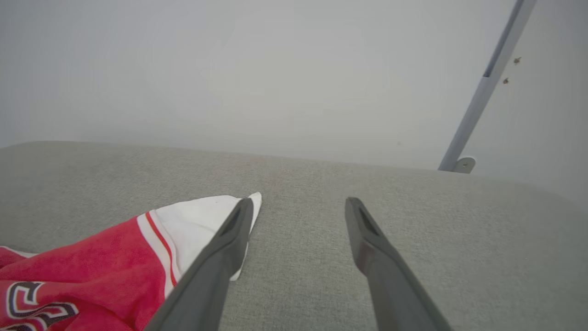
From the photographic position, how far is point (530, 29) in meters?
0.367

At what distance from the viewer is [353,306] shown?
0.188 meters

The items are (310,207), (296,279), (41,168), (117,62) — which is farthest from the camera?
(117,62)

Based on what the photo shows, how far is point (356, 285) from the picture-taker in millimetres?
200

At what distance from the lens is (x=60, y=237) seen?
24.3 cm

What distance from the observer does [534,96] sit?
43.2 cm

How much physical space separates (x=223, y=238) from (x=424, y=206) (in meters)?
0.268

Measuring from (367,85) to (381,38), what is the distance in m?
0.079

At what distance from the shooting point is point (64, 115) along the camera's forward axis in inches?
21.97

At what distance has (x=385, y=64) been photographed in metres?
0.390

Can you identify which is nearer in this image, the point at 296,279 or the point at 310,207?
the point at 296,279

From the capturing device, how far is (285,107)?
1.519 ft

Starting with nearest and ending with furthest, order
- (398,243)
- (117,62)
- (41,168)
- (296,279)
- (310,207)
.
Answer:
1. (296,279)
2. (398,243)
3. (310,207)
4. (41,168)
5. (117,62)

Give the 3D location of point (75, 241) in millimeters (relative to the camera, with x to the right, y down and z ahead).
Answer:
(-239, 83, 240)

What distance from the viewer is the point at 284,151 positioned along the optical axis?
52.4cm

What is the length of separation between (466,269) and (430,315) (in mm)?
212

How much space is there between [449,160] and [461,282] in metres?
0.421

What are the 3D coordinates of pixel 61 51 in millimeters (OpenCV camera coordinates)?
(-487, -238, 451)

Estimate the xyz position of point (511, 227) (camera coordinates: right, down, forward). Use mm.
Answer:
(249, 71, 253)

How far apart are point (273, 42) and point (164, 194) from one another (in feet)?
0.979

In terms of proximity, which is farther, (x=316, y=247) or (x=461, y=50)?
(x=461, y=50)

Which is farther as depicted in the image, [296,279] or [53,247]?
[53,247]

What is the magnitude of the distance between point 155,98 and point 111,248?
378mm
